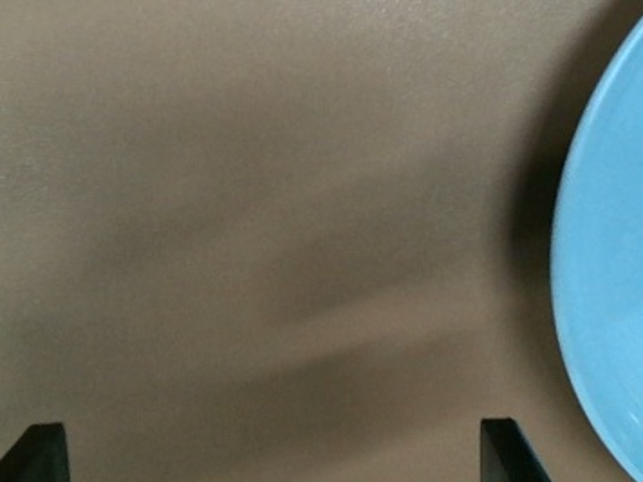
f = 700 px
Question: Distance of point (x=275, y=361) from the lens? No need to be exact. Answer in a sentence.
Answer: From the viewpoint of this photo, point (x=275, y=361) is 22 cm away.

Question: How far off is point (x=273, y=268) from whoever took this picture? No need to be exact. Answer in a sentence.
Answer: The distance from the camera to point (x=273, y=268) is 21 cm.

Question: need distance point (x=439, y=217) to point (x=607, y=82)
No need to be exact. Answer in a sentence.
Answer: The vector from point (x=439, y=217) to point (x=607, y=82) has a length of 6 cm.

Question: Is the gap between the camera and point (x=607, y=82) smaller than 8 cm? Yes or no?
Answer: no

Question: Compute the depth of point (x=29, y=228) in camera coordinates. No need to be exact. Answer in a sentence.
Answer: Measured from the camera, point (x=29, y=228) is 21 cm away.

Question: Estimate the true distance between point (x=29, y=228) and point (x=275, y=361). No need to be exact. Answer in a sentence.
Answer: Between point (x=29, y=228) and point (x=275, y=361), the distance is 8 cm.

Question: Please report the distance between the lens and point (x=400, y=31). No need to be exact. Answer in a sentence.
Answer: Point (x=400, y=31) appears at a camera distance of 19 cm.

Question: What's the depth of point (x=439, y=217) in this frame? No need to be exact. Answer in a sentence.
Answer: The distance from the camera to point (x=439, y=217) is 20 cm.

